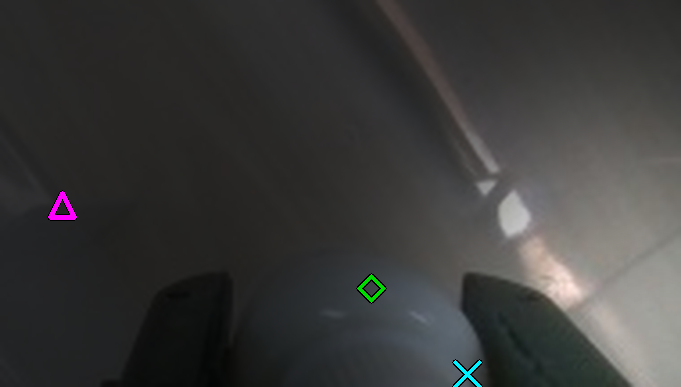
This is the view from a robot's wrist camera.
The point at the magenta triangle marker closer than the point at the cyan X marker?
No.
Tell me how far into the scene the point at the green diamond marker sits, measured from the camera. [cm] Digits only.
8.9
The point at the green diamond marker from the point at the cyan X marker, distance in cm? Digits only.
1.5
